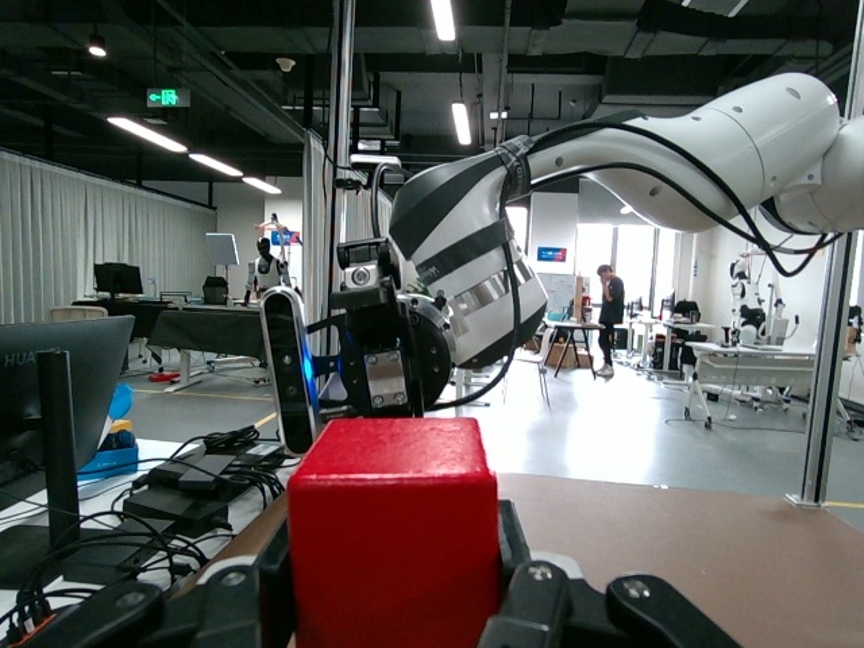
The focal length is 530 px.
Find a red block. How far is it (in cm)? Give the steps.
Position in the image: (394, 496)
Edges: (289, 533), (497, 533)
Apparent span = 497 − 289 = 208 px
Real span ≈ 5.1 cm
Depth = focal length × real span ÷ apparent span = 530 × 5.1 ÷ 208 = 13.0 cm
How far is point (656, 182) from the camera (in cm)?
43.8
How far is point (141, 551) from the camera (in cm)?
82.4
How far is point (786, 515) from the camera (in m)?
1.139
